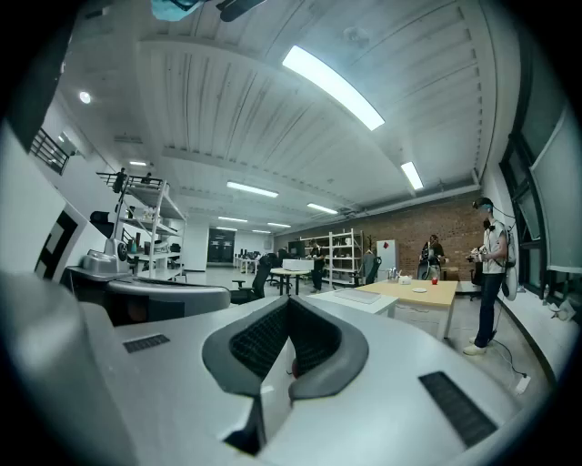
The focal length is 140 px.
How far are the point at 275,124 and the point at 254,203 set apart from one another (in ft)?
10.584

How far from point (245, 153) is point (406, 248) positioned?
184.28 inches

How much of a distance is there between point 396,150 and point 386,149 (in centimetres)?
23.0

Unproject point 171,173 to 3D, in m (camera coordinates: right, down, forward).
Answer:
(-2.907, -1.352, 2.575)

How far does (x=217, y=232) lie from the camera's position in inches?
259.11

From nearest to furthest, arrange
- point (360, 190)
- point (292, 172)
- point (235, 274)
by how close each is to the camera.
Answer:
1. point (292, 172)
2. point (360, 190)
3. point (235, 274)

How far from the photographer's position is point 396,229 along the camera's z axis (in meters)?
3.616

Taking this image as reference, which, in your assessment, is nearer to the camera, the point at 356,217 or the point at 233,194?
the point at 233,194

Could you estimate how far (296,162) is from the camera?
2.512m

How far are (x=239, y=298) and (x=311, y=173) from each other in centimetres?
275.8

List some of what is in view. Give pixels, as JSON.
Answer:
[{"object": "brick wall", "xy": [436, 223]}]

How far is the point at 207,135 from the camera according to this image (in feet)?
5.590

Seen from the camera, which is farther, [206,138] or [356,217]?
[356,217]

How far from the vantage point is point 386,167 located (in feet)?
7.736

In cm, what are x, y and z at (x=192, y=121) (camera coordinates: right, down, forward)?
(-139.8, -152.0, 139.0)

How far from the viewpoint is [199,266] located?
19.439ft

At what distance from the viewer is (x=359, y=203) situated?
446.7 centimetres

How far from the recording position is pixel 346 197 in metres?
4.029
